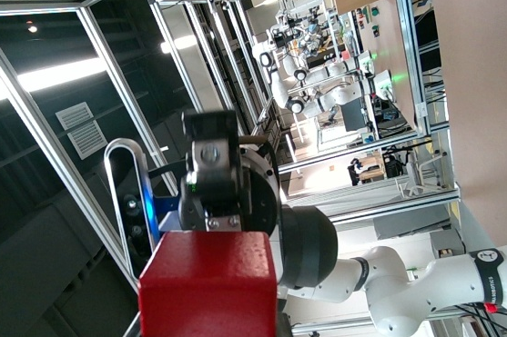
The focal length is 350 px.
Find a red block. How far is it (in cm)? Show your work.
Pixel: (206, 282)
Edge pixels: (141, 312), (275, 312)
Size in the image = 275 - 141 = 134 px
Physical size: about 4.8 cm
Depth = focal length * physical size / size in the image = 350 * 4.8 / 134 = 12.5 cm
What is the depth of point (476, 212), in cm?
125.3
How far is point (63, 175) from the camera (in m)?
1.074
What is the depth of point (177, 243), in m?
0.156
